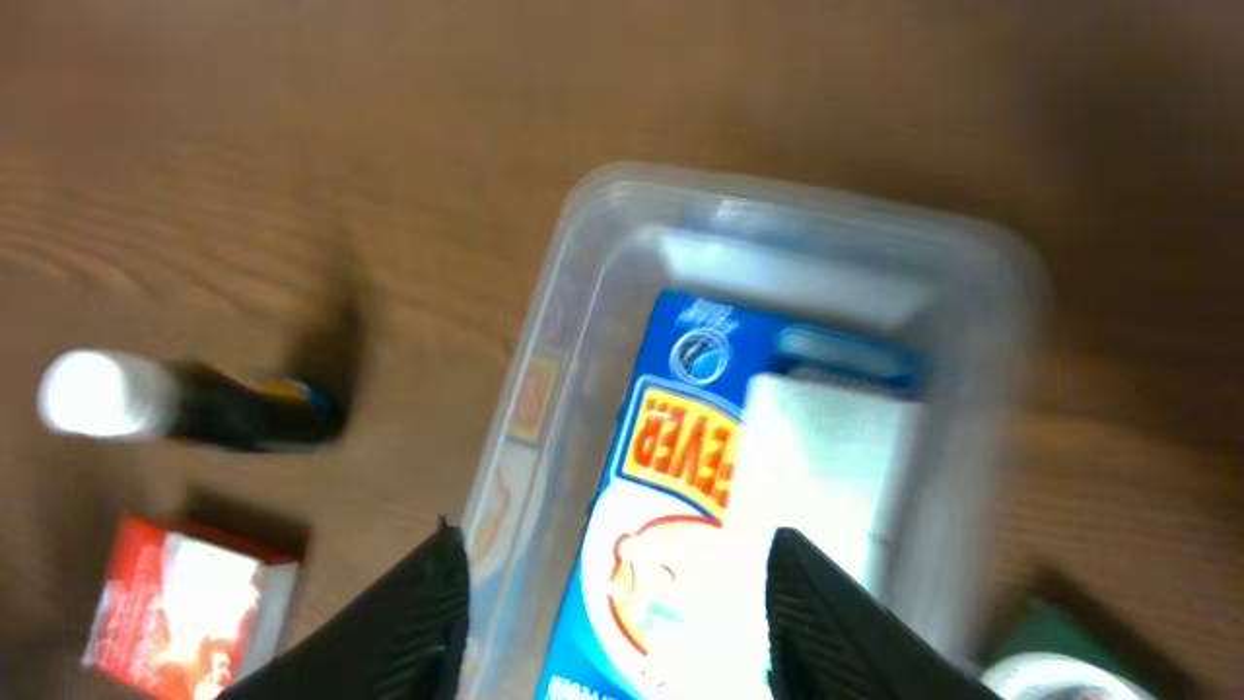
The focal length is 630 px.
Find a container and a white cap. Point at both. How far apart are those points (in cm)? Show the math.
Container: at (914, 275), depth ≈ 17.8 cm
White cap: at (109, 395), depth ≈ 21.7 cm
Offset in the image plane ≈ 26.3 cm
Depth offset = 21.7 − 17.8 = 3.9 cm
Total distance = √(offset in the image plane² + depth offset²) = √(26.3² + 3.9²) = 26.6 cm
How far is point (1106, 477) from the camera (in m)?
0.23
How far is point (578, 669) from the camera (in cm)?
23.0
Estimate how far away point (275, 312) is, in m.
0.34
